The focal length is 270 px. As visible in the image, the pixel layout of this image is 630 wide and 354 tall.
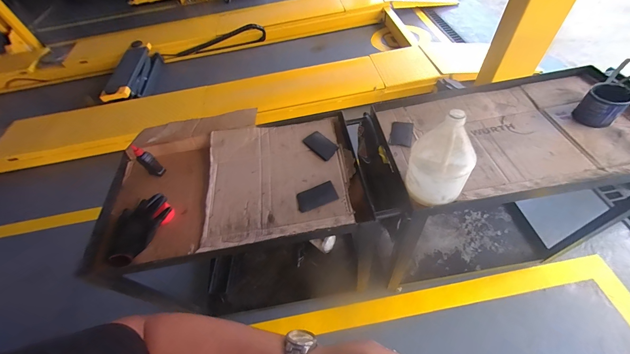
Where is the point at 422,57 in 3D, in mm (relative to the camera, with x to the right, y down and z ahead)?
(853, -947, 2119)

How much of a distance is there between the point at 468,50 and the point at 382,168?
2006 millimetres

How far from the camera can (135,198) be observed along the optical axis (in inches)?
36.12

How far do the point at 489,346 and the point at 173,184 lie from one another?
1464 mm

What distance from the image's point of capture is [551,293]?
123.1cm

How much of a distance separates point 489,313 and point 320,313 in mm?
779

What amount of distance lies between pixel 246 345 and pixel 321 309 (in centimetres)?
108.2

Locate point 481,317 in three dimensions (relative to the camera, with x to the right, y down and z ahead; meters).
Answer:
(0.765, 0.644, 1.229)

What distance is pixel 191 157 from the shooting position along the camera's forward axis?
973 millimetres

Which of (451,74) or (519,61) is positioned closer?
(519,61)

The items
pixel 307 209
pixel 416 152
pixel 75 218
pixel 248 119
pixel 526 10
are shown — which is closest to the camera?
pixel 416 152

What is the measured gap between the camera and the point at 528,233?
1348mm

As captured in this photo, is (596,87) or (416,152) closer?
(416,152)

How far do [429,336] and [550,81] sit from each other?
3.775ft

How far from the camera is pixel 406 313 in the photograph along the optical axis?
1277 millimetres

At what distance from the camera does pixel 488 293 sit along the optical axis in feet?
4.19

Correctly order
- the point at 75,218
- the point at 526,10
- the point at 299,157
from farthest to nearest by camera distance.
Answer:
1. the point at 75,218
2. the point at 526,10
3. the point at 299,157

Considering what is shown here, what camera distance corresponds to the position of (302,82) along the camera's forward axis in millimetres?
2118

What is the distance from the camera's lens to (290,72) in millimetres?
2190

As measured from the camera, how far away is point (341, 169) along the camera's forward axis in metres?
0.83

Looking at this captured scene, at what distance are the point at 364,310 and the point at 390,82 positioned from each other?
156.9 cm

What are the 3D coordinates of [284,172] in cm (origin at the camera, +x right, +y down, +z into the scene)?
(-9.7, -1.6, 85.9)

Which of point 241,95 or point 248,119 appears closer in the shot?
point 248,119
